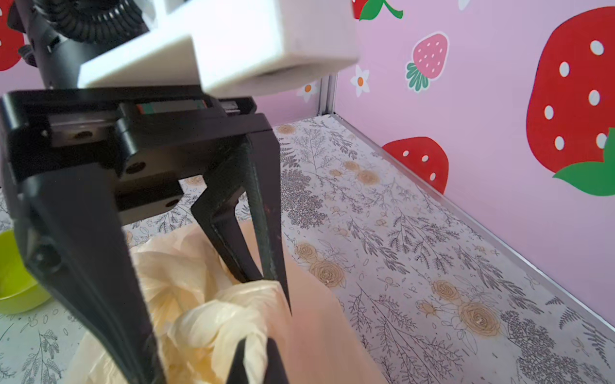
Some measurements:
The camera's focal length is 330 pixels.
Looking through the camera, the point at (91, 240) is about 3.6 inches away.
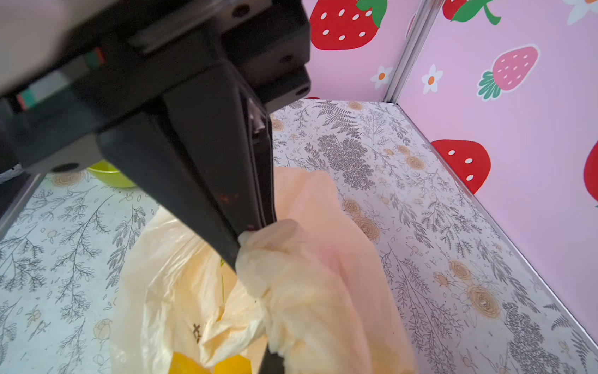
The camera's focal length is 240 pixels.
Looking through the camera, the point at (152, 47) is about 2.6 inches away.
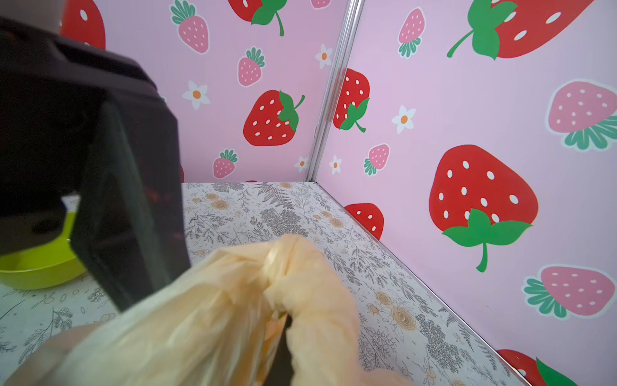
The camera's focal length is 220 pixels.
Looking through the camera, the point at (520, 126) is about 14.3 inches away.
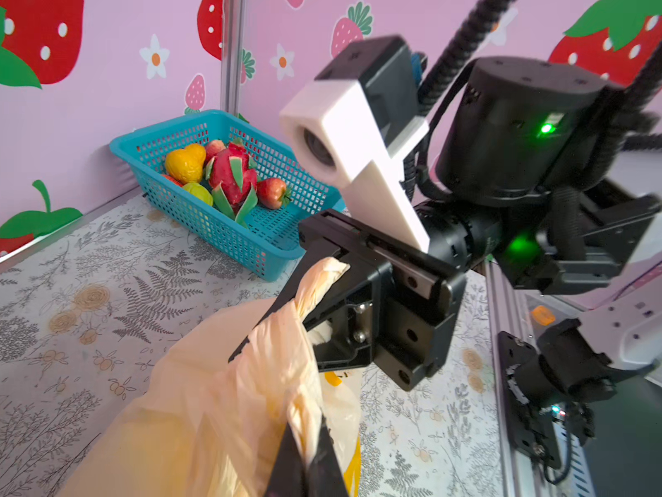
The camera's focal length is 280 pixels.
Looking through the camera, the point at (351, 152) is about 4.1 inches away.
